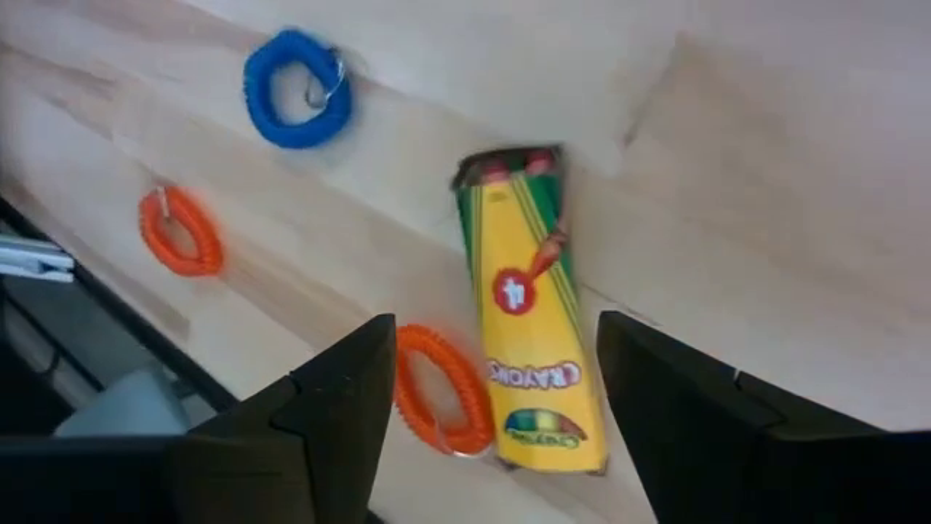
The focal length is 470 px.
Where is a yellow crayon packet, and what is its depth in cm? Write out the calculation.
Pixel: (527, 363)
Opposite edges: (504, 149), (555, 472)
Span in pixels = sqrt((555 - 504)**2 + (472 - 149)**2) = 327 px
True span ~ 10.5 cm
Distance = focal length * true span / span in pixels = 470 * 10.5 / 327 = 15.1 cm
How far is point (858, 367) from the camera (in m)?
0.123
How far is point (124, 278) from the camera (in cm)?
29.6
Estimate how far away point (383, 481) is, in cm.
21.9
